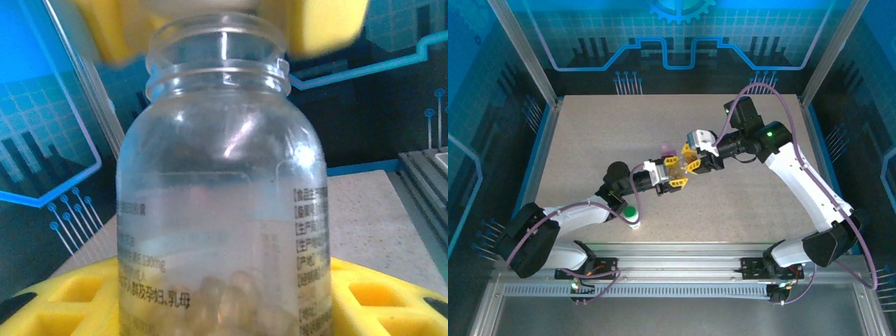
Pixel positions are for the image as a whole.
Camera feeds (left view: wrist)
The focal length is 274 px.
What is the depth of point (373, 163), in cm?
64.0
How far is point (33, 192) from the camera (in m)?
0.585
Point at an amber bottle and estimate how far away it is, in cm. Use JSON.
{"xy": [221, 210], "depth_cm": 5.1}
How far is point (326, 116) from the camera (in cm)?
63.2
